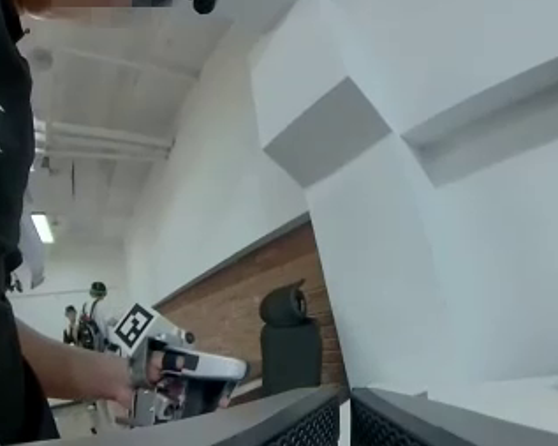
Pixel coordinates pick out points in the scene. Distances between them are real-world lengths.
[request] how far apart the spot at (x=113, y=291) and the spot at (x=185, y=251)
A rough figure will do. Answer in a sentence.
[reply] The distance of the spot at (x=113, y=291) from the spot at (x=185, y=251) is about 9ft.
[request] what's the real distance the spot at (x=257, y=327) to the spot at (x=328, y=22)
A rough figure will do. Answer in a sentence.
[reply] The spot at (x=257, y=327) and the spot at (x=328, y=22) sit about 5ft from each other.
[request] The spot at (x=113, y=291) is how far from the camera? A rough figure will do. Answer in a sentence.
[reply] Measured from the camera, the spot at (x=113, y=291) is 13ft away.
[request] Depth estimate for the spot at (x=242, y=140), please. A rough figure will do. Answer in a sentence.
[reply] Looking through the camera, the spot at (x=242, y=140) is about 5ft away.
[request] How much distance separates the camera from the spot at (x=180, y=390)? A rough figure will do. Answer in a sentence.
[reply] The distance from the camera to the spot at (x=180, y=390) is 1ft.
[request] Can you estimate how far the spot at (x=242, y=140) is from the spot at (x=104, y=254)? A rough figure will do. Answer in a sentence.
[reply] From the spot at (x=104, y=254) to the spot at (x=242, y=140) it is 12ft.
